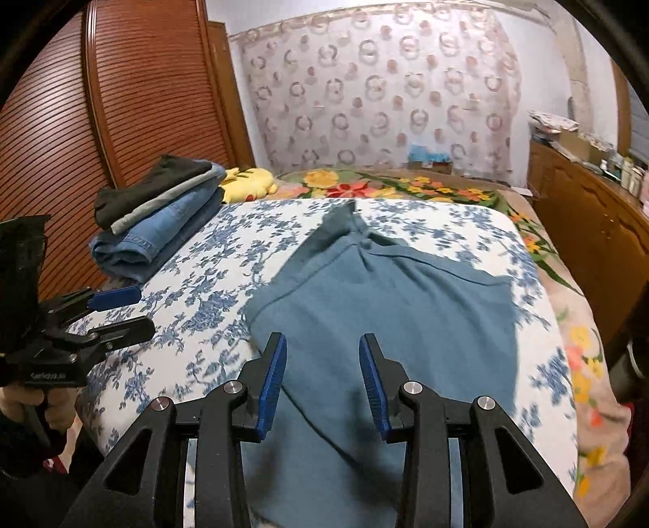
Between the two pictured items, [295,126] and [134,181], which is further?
[295,126]

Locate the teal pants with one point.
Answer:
[390, 308]

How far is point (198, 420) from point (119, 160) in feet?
3.190

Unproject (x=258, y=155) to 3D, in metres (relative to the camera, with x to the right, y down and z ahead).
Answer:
(-0.619, -1.214, 2.185)

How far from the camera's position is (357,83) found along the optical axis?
1518mm

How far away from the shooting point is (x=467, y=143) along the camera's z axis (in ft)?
4.985

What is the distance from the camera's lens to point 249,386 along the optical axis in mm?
81

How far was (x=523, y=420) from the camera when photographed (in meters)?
0.121

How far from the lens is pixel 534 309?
7.54 inches

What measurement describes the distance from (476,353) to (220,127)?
1.387 m

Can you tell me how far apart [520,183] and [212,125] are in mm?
2201

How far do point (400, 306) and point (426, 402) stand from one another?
0.156 meters

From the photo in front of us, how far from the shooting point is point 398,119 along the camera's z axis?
162.2cm

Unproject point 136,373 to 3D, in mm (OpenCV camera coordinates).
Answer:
(-176, 85, 185)

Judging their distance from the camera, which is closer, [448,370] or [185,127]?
[448,370]

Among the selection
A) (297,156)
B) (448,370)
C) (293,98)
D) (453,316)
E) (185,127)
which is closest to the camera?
(448,370)

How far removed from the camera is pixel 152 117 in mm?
682

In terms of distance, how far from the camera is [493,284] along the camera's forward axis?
0.221 metres
